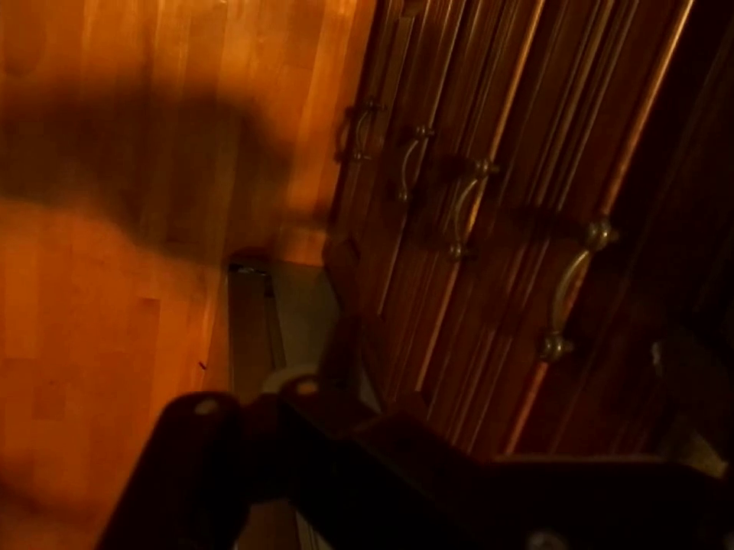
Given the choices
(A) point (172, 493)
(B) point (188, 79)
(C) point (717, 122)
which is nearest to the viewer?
(A) point (172, 493)

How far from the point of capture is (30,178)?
966 mm

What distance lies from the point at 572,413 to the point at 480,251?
18.0cm

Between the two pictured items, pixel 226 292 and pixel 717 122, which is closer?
pixel 717 122

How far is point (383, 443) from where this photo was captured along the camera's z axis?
0.298 feet

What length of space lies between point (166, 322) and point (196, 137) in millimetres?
373

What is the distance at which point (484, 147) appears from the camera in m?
0.50

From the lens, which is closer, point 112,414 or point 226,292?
point 226,292

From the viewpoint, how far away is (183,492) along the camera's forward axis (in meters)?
0.09

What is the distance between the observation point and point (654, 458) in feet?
0.88

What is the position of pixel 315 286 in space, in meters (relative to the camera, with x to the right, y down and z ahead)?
(-0.092, 0.022, 1.021)

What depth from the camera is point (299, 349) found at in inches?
32.08

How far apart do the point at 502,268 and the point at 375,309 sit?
32.3cm

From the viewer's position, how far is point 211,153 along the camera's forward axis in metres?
1.01

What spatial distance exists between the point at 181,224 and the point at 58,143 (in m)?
0.23

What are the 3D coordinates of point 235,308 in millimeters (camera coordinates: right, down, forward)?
(-203, 53, 889)

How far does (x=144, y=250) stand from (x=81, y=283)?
0.415ft

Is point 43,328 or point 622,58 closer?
point 622,58

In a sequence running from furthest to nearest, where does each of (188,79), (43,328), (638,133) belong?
(43,328)
(188,79)
(638,133)

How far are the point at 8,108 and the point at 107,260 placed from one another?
0.935 ft

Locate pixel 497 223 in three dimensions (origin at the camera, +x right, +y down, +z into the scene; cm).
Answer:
(10.7, -4.2, 45.6)

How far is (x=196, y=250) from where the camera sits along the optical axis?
1081 mm

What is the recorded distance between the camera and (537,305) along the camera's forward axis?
386 millimetres
